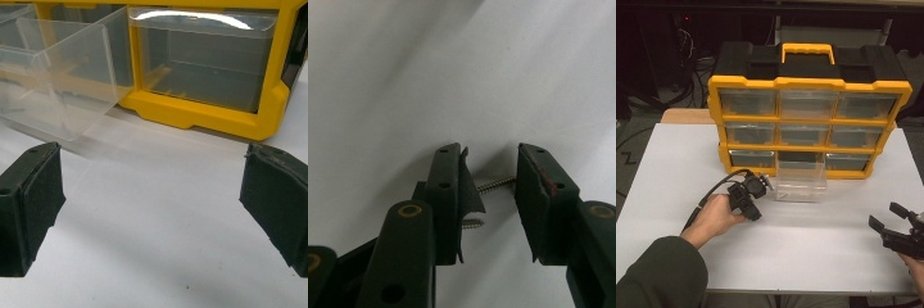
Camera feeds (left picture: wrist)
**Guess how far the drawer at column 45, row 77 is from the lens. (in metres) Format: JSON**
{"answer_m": 0.190}

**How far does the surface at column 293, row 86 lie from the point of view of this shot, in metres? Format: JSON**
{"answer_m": 0.243}

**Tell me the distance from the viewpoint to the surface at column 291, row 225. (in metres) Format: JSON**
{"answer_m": 0.083}

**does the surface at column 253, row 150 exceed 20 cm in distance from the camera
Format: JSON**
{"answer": false}

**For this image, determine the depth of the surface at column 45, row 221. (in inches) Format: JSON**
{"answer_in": 3.3}

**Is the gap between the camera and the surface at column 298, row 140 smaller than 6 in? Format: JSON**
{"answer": false}

